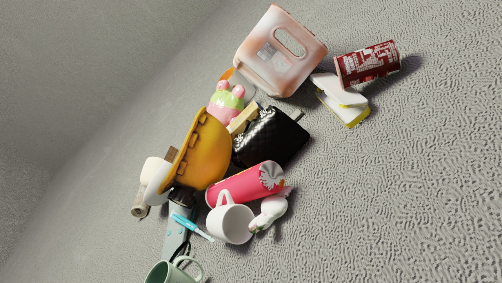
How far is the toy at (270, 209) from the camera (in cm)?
73.1
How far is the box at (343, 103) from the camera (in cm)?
80.6
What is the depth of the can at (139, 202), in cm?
125.1
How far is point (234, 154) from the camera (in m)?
0.93
